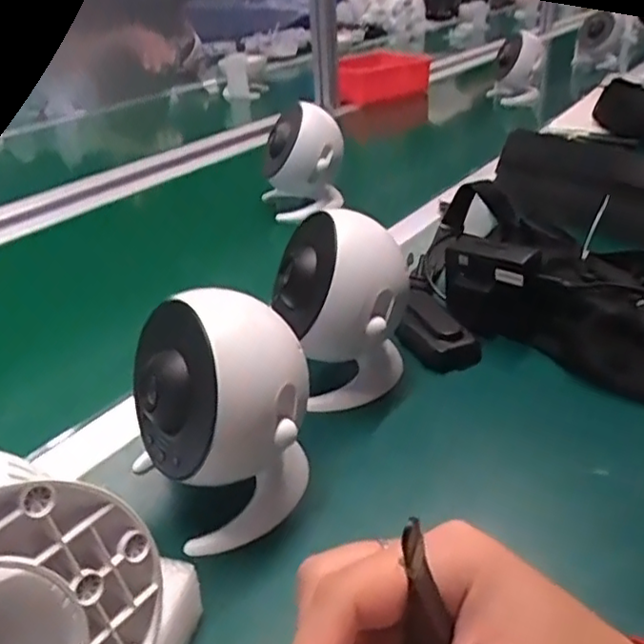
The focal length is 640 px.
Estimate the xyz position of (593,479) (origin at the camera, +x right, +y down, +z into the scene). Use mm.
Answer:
(186, 108, 439)

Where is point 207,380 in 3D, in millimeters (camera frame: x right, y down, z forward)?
(-62, 32, 347)

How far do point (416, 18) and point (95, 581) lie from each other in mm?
2475

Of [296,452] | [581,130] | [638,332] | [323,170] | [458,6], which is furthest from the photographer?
[458,6]

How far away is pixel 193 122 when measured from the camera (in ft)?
6.023

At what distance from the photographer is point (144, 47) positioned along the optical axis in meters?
1.424

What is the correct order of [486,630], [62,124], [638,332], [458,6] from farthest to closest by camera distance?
1. [458,6]
2. [62,124]
3. [638,332]
4. [486,630]

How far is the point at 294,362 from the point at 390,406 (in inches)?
5.71

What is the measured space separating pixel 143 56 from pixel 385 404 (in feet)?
3.999

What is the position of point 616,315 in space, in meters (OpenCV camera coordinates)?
(0.233, -0.005, 0.508)

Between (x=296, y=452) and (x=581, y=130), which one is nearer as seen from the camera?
(x=296, y=452)

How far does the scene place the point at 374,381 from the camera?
511mm

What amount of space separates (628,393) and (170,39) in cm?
150.7

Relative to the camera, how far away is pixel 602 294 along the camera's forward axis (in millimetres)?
516

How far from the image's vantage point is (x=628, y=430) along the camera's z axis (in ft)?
1.534

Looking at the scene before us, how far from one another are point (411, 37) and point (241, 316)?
2.225 meters

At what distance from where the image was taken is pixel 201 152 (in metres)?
0.972

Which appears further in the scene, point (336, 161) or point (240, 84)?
point (240, 84)

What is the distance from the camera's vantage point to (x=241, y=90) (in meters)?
1.496

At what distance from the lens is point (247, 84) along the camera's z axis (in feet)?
4.820

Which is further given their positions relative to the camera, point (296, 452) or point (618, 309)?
point (618, 309)

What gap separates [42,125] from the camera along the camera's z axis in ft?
4.744

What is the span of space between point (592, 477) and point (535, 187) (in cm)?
39.1
